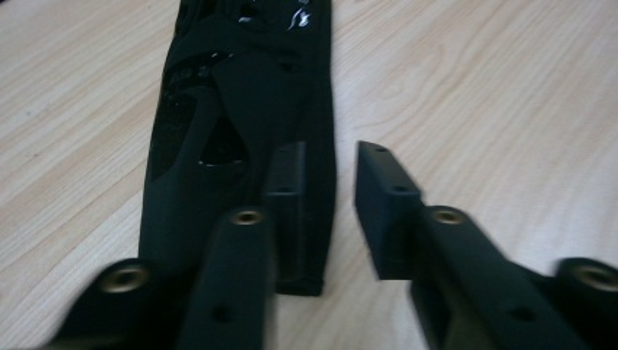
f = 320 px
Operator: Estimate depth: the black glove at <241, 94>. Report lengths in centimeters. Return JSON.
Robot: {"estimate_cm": 16.2}
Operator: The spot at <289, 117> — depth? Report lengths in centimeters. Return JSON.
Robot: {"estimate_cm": 16.0}
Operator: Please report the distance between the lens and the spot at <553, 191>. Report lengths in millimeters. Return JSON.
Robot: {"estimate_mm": 151}
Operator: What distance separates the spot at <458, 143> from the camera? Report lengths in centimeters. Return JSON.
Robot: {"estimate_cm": 16.2}
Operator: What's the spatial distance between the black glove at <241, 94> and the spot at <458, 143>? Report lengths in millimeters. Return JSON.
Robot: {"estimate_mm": 114}
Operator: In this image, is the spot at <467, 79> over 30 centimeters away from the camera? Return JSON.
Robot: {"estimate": false}
